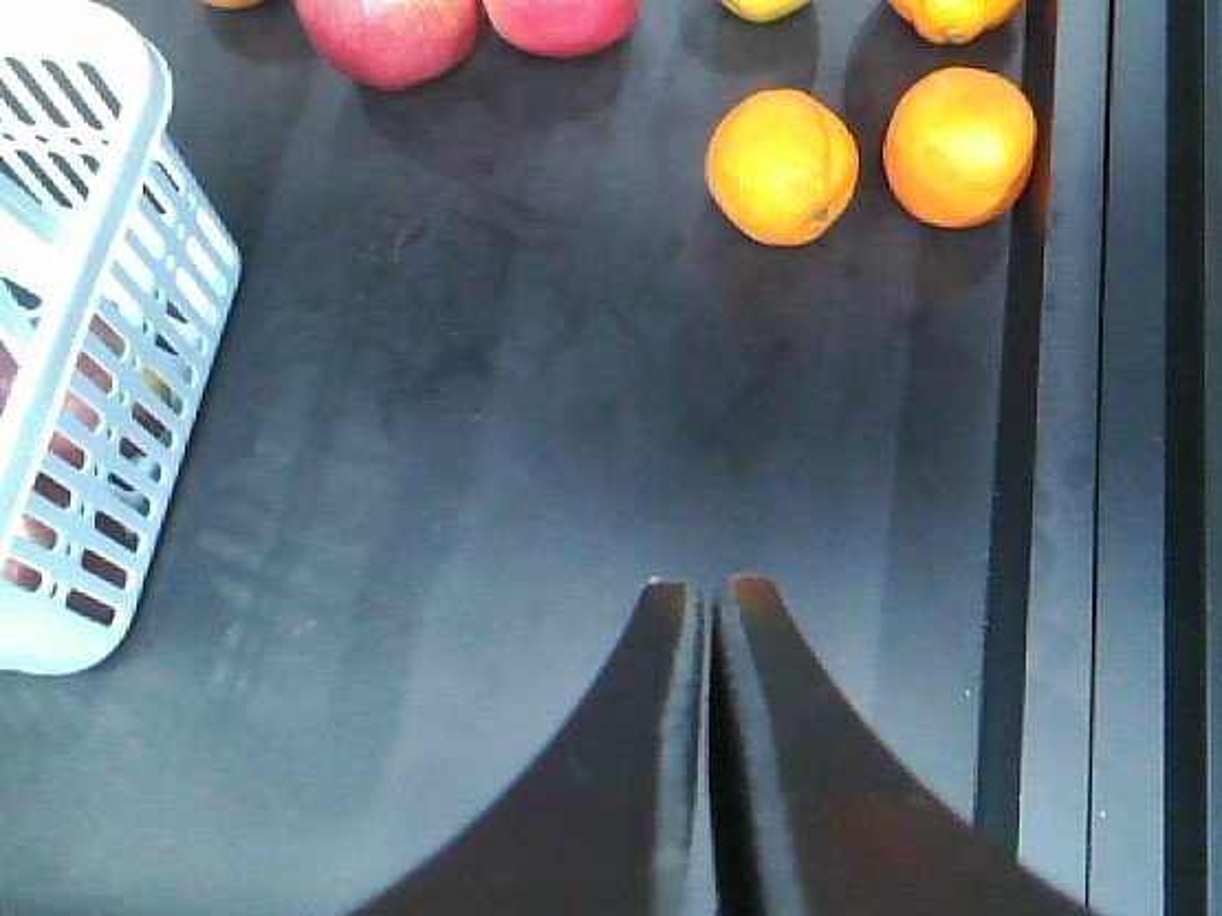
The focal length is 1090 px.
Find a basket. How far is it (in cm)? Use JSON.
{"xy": [119, 263], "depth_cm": 44.5}
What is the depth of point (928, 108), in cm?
51.8
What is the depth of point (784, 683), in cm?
9.3
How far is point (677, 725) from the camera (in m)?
0.086
